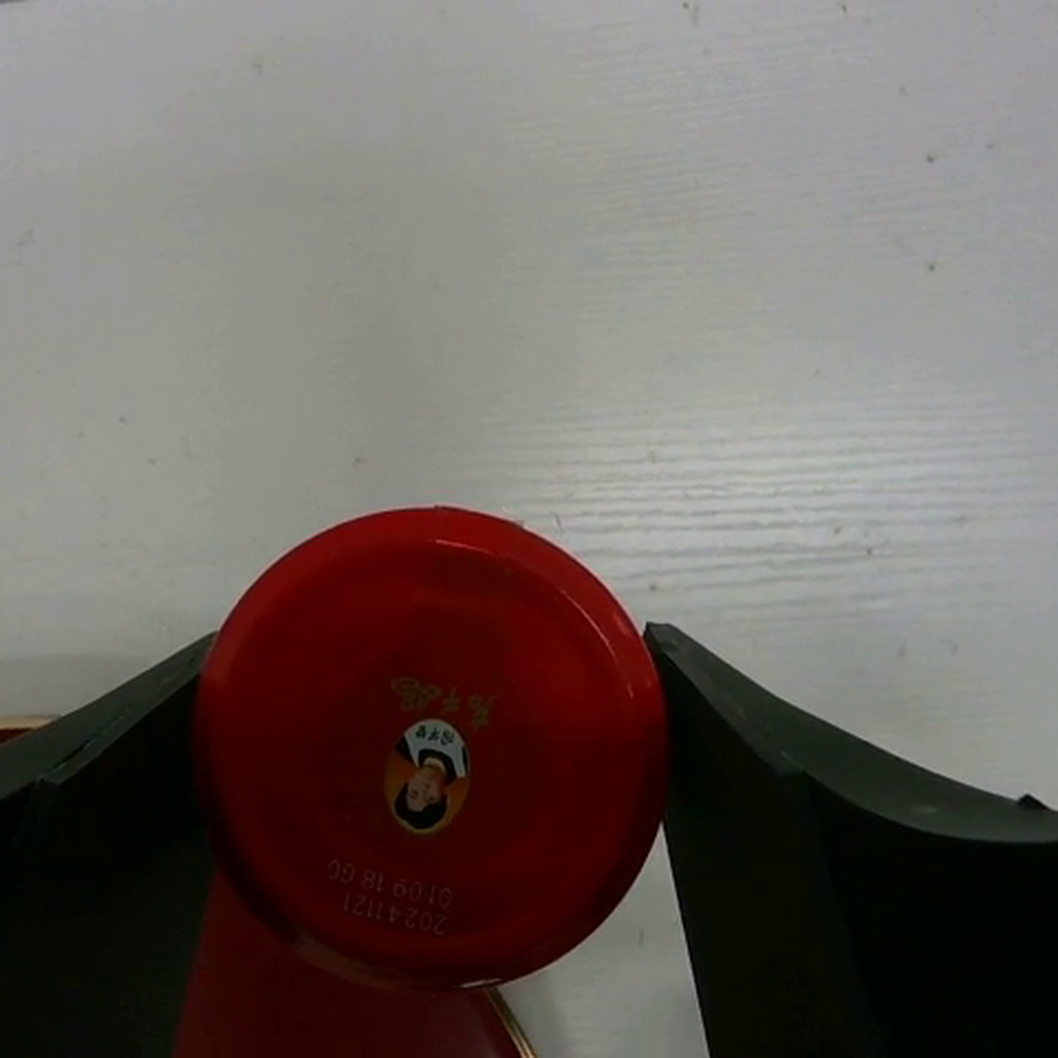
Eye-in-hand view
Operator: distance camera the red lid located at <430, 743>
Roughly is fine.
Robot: 4 inches
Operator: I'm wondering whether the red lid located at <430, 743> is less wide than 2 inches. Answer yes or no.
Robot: No
